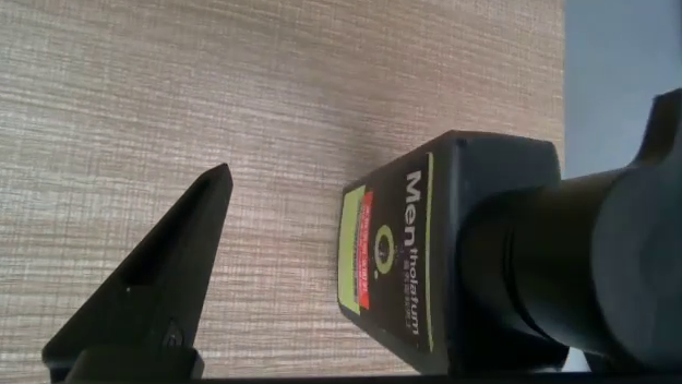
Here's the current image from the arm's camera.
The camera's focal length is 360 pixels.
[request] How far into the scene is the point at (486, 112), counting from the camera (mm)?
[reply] Approximately 217 mm.
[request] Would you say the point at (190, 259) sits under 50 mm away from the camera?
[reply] No.
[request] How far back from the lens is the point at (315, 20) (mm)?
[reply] Approximately 190 mm.
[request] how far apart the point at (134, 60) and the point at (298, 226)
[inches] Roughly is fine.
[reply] Approximately 4 in.
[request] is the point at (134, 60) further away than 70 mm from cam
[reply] Yes.
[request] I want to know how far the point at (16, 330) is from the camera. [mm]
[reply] Approximately 140 mm.
